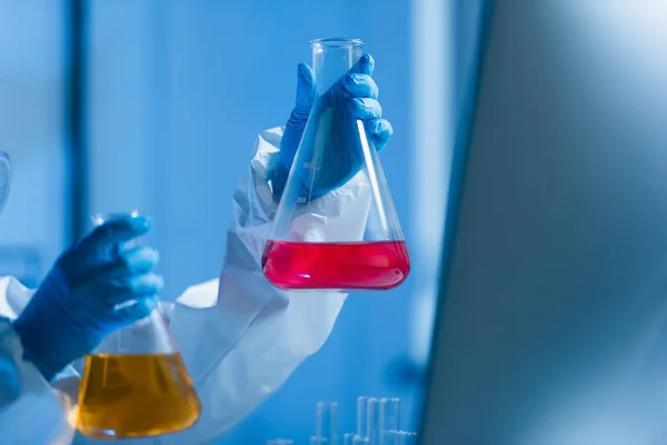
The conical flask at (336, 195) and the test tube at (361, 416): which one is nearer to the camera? conical flask
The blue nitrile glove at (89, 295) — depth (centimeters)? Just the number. 85.3
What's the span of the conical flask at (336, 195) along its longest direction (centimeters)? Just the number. 17.0
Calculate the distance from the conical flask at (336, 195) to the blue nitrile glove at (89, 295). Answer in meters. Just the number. 0.199
